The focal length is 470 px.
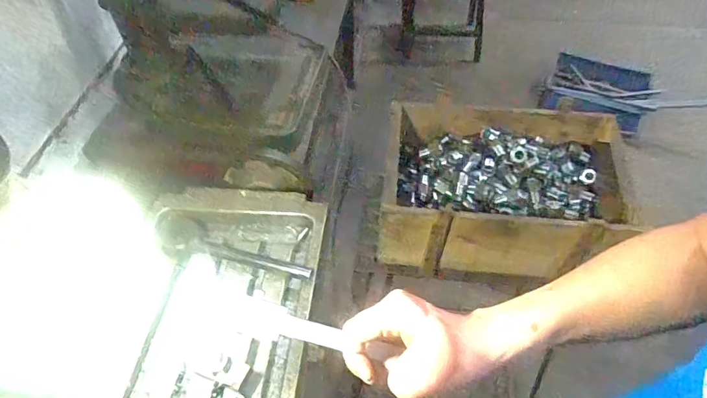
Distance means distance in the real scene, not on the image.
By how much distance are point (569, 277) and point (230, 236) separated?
1.419 feet

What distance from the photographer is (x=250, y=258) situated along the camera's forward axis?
577 mm

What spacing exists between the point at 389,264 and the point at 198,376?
13.32 inches

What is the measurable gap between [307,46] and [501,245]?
0.77m

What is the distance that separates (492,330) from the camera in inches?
14.14

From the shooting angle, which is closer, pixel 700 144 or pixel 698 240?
pixel 698 240

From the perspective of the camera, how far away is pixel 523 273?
28.28 inches

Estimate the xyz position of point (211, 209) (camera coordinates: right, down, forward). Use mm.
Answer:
(-194, 14, 642)

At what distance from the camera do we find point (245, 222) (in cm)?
64.9

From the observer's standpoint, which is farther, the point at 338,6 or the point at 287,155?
the point at 338,6

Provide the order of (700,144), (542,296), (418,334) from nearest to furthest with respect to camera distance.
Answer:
1. (418,334)
2. (542,296)
3. (700,144)

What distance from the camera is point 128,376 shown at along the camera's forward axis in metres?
0.51

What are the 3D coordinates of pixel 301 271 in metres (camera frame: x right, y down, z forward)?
(-0.062, 0.086, 0.561)

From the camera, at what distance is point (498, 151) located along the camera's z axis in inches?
29.31

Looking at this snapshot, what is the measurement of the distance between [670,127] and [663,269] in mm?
469

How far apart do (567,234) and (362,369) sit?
0.41 m

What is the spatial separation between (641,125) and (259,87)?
2.764 ft

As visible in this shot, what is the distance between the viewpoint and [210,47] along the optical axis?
1.14 meters

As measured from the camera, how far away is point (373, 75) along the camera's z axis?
111.9 centimetres

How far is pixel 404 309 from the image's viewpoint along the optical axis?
0.35 m

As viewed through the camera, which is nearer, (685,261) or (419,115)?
(685,261)

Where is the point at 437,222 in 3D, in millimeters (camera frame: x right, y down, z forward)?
(114, 31, 638)

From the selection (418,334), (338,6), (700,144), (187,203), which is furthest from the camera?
(338,6)
